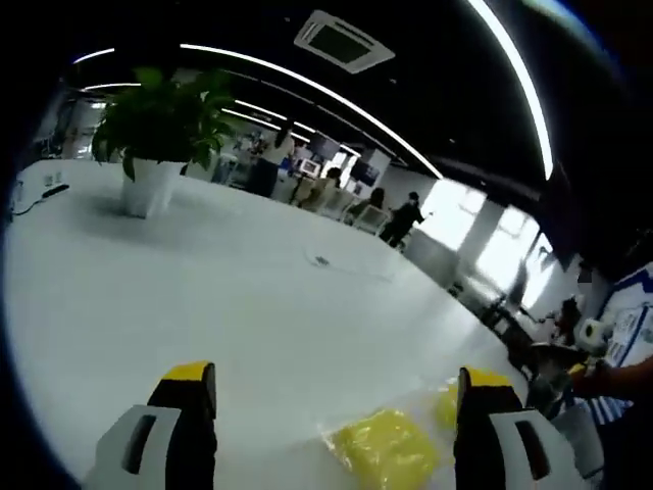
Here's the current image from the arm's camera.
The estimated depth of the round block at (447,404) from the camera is twenty-one centimetres.
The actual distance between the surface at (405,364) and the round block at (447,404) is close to eleven centimetres.
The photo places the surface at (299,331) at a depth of twenty-eight centimetres.
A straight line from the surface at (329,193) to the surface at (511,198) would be three hundred ninety-four centimetres long.
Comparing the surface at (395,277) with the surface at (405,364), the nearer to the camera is the surface at (405,364).
